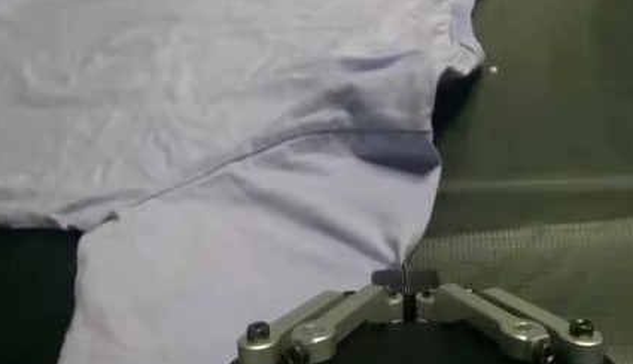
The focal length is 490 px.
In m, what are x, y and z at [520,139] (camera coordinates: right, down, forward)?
(0.117, -0.024, 0.268)

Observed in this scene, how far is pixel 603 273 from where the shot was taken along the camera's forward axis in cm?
21.2

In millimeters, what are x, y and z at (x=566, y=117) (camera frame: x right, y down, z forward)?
(147, -38, 271)

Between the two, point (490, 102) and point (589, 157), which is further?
point (490, 102)

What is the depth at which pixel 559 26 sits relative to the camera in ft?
1.05

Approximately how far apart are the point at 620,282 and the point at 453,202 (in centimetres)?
8.7

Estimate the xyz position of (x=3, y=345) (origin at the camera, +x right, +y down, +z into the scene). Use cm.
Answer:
(-15.4, 8.1, 26.8)

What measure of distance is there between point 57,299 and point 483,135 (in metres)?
0.25

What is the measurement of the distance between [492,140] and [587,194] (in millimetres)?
61

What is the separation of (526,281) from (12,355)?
0.25 metres

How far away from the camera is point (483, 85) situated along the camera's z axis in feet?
0.99

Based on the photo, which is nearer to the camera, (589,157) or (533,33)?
(589,157)

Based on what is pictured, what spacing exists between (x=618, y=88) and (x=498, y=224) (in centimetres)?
12.4

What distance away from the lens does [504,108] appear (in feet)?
0.94

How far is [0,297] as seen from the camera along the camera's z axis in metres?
0.29

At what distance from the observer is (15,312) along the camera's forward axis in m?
0.28

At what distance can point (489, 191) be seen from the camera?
249 millimetres

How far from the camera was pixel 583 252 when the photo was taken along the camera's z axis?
0.22 m

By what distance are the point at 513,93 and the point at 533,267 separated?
120mm

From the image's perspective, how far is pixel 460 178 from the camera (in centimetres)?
26.2
